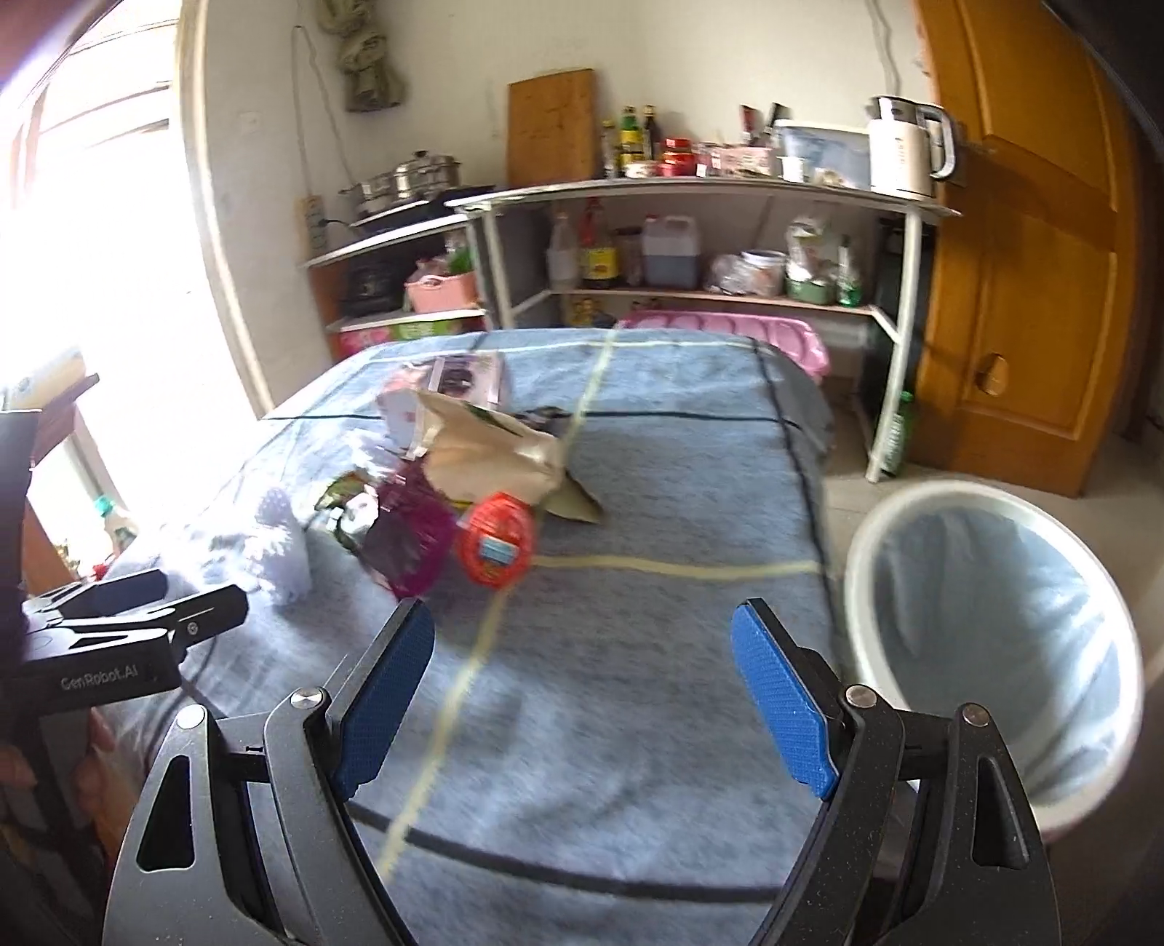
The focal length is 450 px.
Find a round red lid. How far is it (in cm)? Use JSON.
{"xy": [495, 538], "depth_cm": 21.6}
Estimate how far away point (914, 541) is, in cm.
24.1
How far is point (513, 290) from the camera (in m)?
1.13
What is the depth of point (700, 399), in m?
0.35
